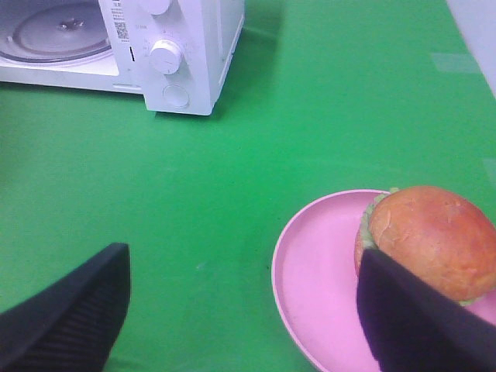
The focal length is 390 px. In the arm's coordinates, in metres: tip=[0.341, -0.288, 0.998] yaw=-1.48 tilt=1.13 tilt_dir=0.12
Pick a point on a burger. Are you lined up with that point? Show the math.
Burger: at (438, 236)
Where the gripper would land if lowered straight down: below the image
Gap right in the image ≈ 0.136 m
Gap up in the image ≈ 0.105 m
Image right, in the arm's axes = (cos(yaw), sin(yaw)) = (cos(-1.48), sin(-1.48)) = (0.091, -0.996)
Image up, in the arm's axes = (-sin(yaw), cos(yaw)) = (0.996, 0.091)
Move = gap right · image right + gap up · image up = 0.136 · (0.091, -0.996) + 0.105 · (0.996, 0.091) = (0.117, -0.126) m
Goal = tip + move = (0.341, -0.288) + (0.117, -0.126) = (0.458, -0.414) m
Distance to move = √(0.117² + (-0.126)²) = 0.172 m
Lined up (within 0.02 m)? 0.172 ≥ 0.02, so no
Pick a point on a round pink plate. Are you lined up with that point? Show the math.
Round pink plate: at (318, 263)
Where the gripper would land if lowered straight down: below the image
Gap right in the image ≈ 0.062 m
Gap up in the image ≈ 0.141 m
Image right, in the arm's axes = (cos(yaw), sin(yaw)) = (cos(-1.48), sin(-1.48)) = (0.091, -0.996)
Image up, in the arm's axes = (-sin(yaw), cos(yaw)) = (0.996, 0.091)
Move = gap right · image right + gap up · image up = 0.062 · (0.091, -0.996) + 0.141 · (0.996, 0.091) = (0.146, -0.049) m
Goal = tip + move = (0.341, -0.288) + (0.146, -0.049) = (0.487, -0.337) m
Distance to move = √(0.146² + (-0.049)²) = 0.154 m
Lined up (within 0.02 m)? 0.154 ≥ 0.02, so no
